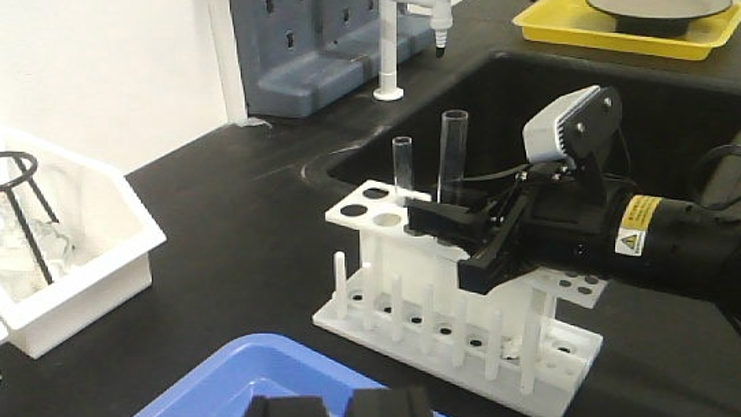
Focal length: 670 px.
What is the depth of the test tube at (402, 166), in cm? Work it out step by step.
Physical size ≈ 5.7 cm
Opposite edges: (402, 135), (404, 204)
Size in pixels = √((404 - 402)² + (204 - 135)²) = 69 px
Distance from the camera = focal length × physical size / size in pixels = 670 × 5.7 / 69 = 55.3 cm
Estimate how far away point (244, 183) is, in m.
0.81
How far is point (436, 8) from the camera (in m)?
0.75
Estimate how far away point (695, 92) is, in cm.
94.3
